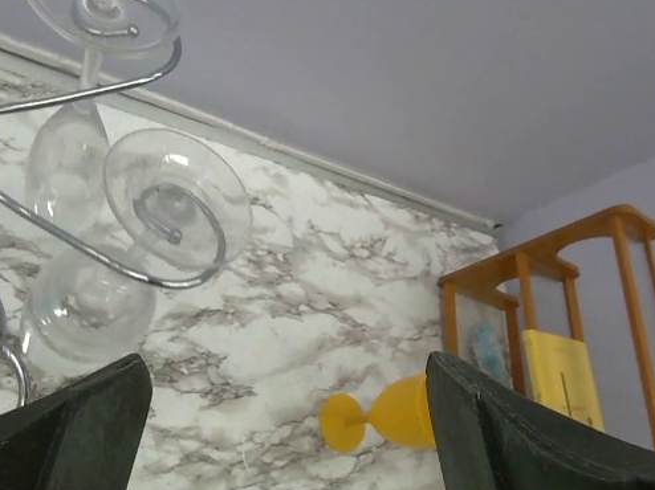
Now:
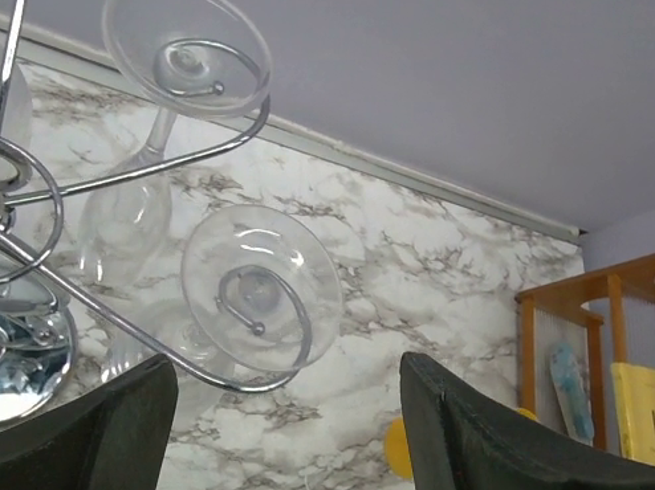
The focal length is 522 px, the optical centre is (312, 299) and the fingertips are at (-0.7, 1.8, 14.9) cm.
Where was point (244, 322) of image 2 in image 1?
[163, 230]
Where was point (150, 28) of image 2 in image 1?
out of view
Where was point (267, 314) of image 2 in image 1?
[184, 225]
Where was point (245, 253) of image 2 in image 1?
[163, 173]
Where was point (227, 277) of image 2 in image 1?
[146, 193]
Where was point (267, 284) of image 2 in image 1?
[183, 201]
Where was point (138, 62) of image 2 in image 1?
[56, 10]
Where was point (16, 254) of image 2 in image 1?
out of view
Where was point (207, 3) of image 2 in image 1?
out of view
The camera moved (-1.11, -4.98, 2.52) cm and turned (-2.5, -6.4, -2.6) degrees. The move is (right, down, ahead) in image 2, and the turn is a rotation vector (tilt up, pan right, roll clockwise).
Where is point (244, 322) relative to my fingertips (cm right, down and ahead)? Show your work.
Same point in image 1: (163, 230)
Lens distortion: small
With the camera's turn undone = (163, 230) rotated by (2.5, 6.4, 2.6) degrees = (227, 203)
Shift in y = 203 − 322 = -119 px
Pixels from centre = 203 − 299 = -96 px
Depth = (focal length × move down − pixels from centre × move ahead) / shift = (522 × (-4.98) − (-96) × 2.52) / (-119) = (-2599.56 − (-241.92)) / (-119) = -2357.64 / (-119) = 19.8 cm
Right of the camera = (x − centre x) × depth / focal length = (244 − 312) × 19.8 / 522 = -2.6 cm
Down from the camera = (y − centre y) × depth / focal length = (322 − 299) × 19.8 / 522 = 0.9 cm
Offset = (right, down, depth) − fingertips = (-2.6, 0.9, 19.8) − (-0.7, 1.8, 14.9) = (-1.9, -0.9, 4.9) cm
Between the fingers? no
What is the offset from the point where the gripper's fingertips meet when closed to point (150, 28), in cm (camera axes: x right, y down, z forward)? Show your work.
Same point in image 1: out of view, so can't triangulate
Estimated depth ≈ 20.5 cm
Right of the camera ≈ -6.4 cm
Down from the camera ≈ -10.8 cm
Offset = (right, down, depth) − fingertips = (-6.4, -10.8, 20.5) − (-0.7, 1.8, 14.9) = (-5.7, -12.6, 5.6) cm
Between the fingers? no
